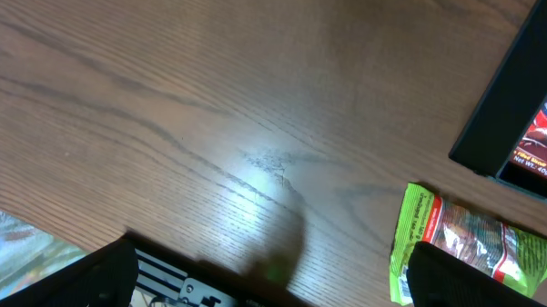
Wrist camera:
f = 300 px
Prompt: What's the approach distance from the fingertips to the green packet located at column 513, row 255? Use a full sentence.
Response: The approach depth from the fingertips to the green packet located at column 513, row 255 is about 14.5 cm.

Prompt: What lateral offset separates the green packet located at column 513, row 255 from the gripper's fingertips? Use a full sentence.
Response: The sideways correction needed to align the end effector with the green packet located at column 513, row 255 is 24.3 cm to the right.

